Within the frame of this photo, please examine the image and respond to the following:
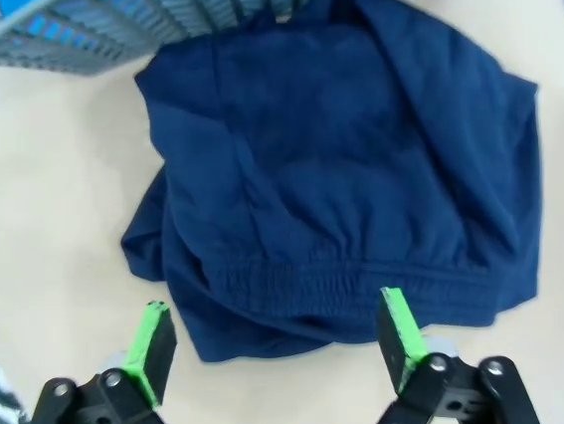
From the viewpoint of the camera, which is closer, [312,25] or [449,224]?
[312,25]

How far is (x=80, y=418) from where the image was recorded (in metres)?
0.079

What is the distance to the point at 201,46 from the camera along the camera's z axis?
0.145m

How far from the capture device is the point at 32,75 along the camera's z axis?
8.37 inches

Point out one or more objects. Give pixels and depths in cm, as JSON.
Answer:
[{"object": "elastic waistband", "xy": [348, 287], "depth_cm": 18.6}]

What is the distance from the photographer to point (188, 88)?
0.143 metres

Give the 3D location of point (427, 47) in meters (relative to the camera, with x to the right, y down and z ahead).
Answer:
(0.075, -0.086, 0.165)

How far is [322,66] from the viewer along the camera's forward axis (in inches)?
6.46

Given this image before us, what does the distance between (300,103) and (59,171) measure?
0.588ft

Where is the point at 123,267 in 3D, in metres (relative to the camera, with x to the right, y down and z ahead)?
(-0.112, 0.038, 0.238)

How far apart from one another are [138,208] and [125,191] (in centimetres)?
2.2

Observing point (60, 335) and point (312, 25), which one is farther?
point (60, 335)

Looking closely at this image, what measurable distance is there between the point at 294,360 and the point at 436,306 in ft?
0.376

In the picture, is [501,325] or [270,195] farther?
[501,325]

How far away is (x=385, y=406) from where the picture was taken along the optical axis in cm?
25.8

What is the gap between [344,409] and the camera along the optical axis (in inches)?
10.16

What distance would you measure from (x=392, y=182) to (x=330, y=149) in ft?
0.122

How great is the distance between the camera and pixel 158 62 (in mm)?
142
